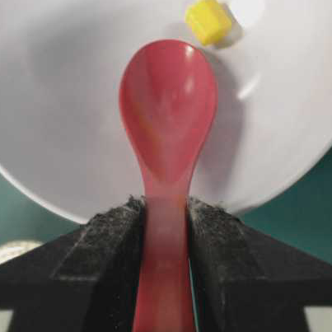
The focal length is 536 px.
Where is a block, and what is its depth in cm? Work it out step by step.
Location: (209, 20)
Edges: (195, 2), (222, 38)
Size in the image = sqrt((222 - 195)^2 + (38 - 2)^2) = 45 px
True size ≈ 1.7 cm
Distance = focal length * true size / size in the image = 536 * 1.7 / 45 = 20.2 cm
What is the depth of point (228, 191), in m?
0.181
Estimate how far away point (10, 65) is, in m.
0.198
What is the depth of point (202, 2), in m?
0.204
